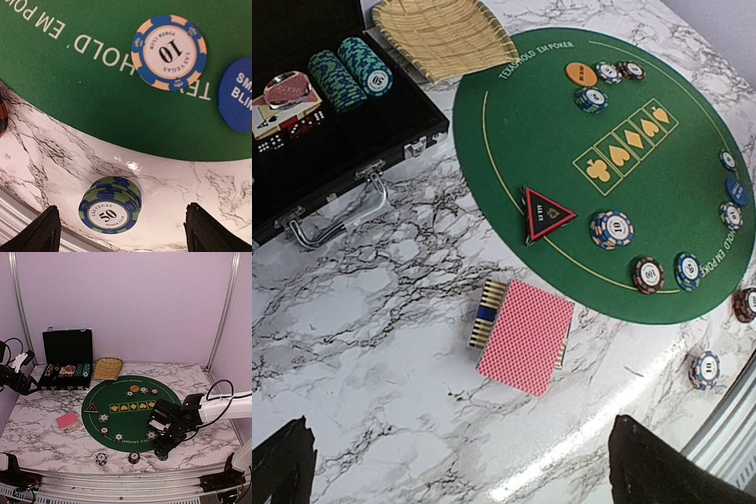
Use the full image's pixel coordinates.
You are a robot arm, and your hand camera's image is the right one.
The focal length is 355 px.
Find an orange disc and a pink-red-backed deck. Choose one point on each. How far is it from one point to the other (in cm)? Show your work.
Orange disc: at (582, 74), depth ~ 44.9 cm
Pink-red-backed deck: at (525, 336), depth ~ 29.9 cm
Offset in the image plane ~ 36.0 cm
Depth offset = 44.9 - 29.9 = 15.0 cm
Distance = sqrt(offset in the image plane**2 + depth offset**2) = sqrt(36.0**2 + 15.0**2) = 39.0 cm
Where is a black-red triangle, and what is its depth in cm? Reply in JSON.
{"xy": [545, 213], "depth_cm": 36.2}
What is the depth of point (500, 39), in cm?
41.8
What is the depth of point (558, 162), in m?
0.397
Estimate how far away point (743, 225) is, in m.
0.403
